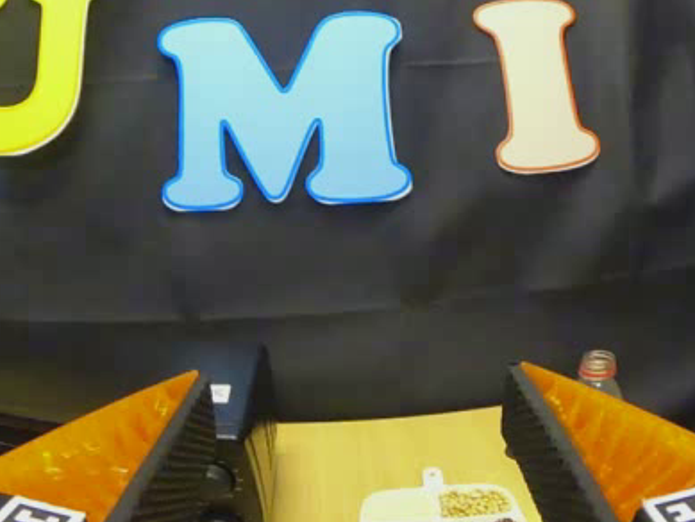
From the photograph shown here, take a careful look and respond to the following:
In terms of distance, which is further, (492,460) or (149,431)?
(492,460)

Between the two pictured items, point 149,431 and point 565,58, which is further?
point 565,58

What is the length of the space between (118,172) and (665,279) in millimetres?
802

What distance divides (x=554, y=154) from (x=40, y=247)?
2.387ft

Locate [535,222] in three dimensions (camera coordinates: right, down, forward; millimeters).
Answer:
(255, -52, 753)

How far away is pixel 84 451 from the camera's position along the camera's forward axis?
11.4 centimetres

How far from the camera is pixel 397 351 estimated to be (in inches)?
30.06

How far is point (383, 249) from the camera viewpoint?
2.446 ft

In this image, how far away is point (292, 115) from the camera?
0.713m

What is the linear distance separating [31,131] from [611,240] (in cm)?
83.7

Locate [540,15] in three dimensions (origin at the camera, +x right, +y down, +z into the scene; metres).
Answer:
(0.281, -0.386, 0.715)

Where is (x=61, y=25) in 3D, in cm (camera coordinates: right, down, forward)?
(-40.7, -35.1, 66.7)

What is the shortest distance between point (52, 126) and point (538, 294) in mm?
717

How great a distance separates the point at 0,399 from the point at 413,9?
714mm

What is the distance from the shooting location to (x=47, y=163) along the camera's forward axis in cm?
70.1

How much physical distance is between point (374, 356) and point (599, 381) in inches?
14.54

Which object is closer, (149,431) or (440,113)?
(149,431)

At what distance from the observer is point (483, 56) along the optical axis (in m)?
0.719

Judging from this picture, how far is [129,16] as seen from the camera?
2.216 ft

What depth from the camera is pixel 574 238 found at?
76.0 centimetres

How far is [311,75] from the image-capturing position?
2.318 ft
